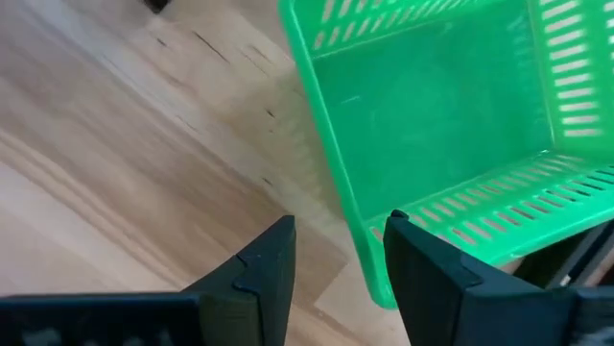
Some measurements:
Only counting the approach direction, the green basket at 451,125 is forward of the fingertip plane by 72 mm.
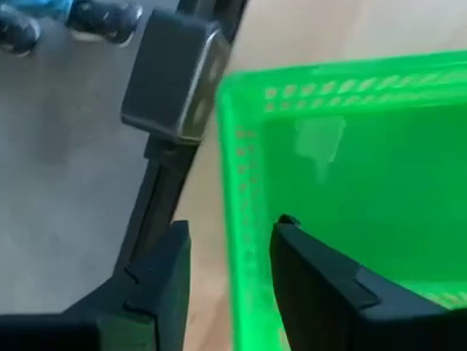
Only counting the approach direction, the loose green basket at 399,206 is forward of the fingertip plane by 65 mm.
